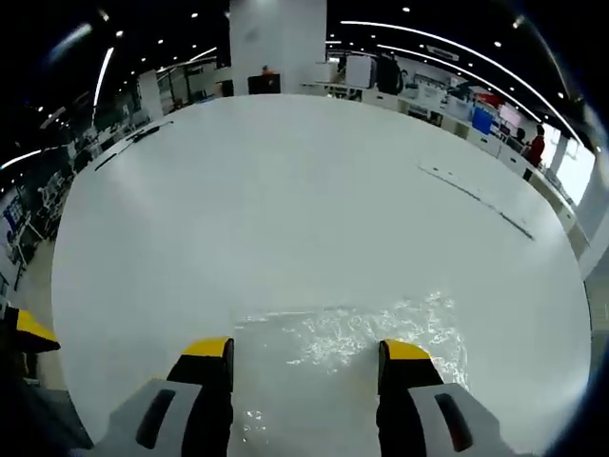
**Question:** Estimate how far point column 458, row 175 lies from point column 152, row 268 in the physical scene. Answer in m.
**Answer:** About 0.525 m.

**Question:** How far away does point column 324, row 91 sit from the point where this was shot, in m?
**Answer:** About 2.091 m.

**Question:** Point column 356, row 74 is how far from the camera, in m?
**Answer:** About 1.560 m.

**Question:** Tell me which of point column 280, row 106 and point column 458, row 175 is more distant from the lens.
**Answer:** Point column 280, row 106.

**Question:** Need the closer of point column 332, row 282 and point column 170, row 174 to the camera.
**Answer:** Point column 332, row 282.

